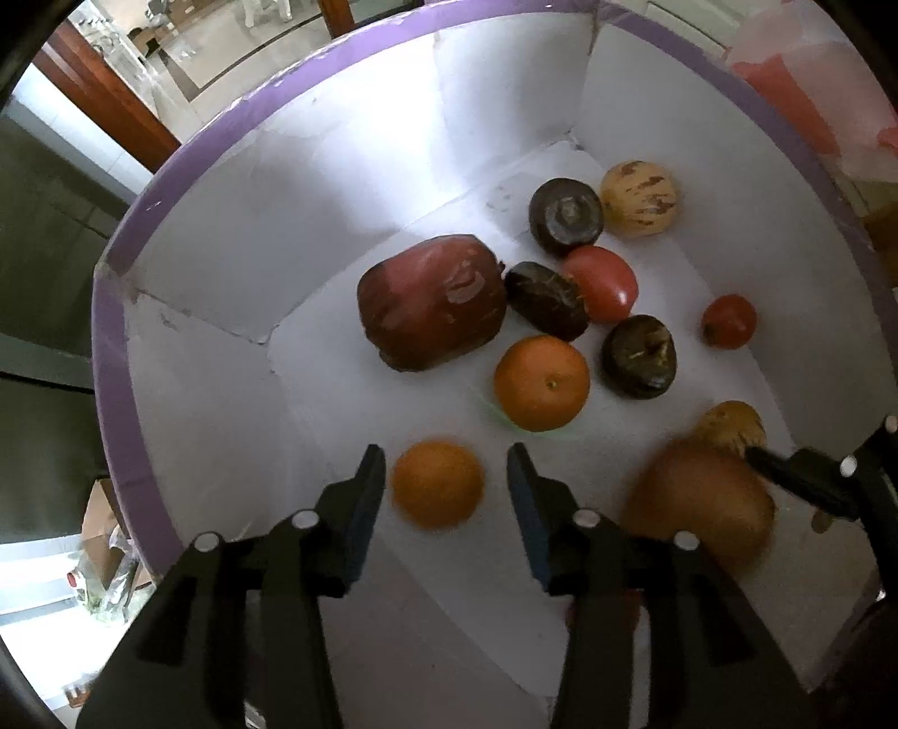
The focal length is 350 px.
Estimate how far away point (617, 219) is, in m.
0.157
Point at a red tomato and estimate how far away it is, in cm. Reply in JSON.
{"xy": [606, 282], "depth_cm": 14.7}
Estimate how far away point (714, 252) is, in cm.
14.9
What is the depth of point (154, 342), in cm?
9.1
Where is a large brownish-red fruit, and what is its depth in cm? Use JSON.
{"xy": [431, 302], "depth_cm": 12.9}
